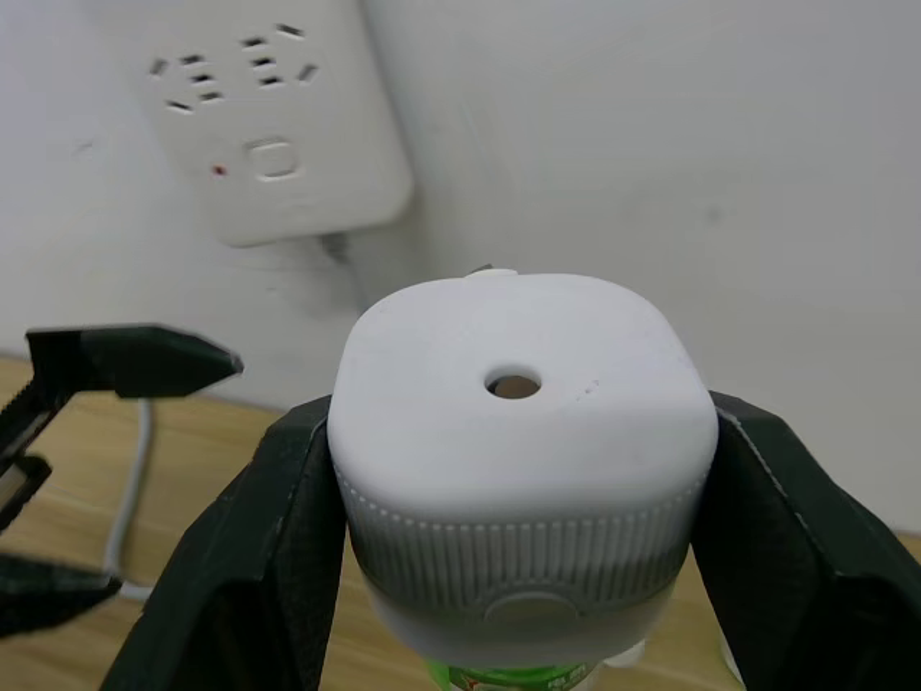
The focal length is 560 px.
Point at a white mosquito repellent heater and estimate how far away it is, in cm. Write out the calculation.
Location: (523, 421)
Edge pixels: (337, 469), (707, 469)
Span in the image = 707 - 337 = 370 px
Real span ≈ 4.7 cm
Depth = focal length * real span / span in the image = 560 * 4.7 / 370 = 7.1 cm
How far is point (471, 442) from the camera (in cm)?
7.0
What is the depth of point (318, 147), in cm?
21.2
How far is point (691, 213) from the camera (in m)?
0.21
